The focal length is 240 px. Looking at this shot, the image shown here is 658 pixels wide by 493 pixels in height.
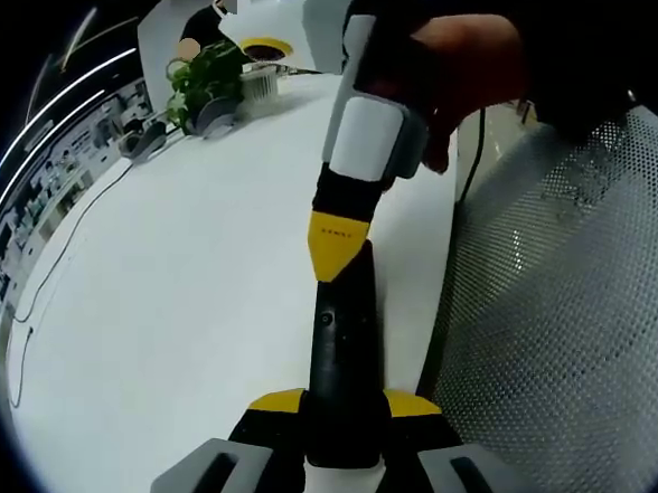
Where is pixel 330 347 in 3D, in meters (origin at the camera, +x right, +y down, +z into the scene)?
(0.000, 0.051, 0.112)

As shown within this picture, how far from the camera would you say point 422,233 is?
0.643ft

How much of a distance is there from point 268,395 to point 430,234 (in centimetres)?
17.6

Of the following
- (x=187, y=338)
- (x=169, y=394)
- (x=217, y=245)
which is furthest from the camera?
(x=217, y=245)

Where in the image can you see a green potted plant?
[206,75]

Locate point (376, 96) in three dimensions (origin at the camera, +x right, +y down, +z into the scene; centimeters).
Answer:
(1.5, -5.3, 7.0)

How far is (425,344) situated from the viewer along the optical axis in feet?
0.429

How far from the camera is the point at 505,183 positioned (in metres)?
0.162

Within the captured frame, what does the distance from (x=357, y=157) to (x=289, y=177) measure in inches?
8.07

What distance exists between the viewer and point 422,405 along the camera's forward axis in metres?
0.076

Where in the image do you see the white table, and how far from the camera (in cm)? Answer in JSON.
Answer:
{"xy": [167, 321], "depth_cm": 15.5}

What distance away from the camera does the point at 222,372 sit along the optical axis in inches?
5.01

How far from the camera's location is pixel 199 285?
0.578 ft

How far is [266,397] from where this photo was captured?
86 mm

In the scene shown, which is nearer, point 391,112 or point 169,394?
point 391,112

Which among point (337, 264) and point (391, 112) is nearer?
point (391, 112)

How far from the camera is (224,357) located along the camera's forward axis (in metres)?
0.135

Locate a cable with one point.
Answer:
(73, 237)

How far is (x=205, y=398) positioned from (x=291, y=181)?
0.755ft

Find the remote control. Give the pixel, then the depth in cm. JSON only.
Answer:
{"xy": [341, 354], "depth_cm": 10.9}

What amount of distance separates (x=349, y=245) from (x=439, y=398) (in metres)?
0.106
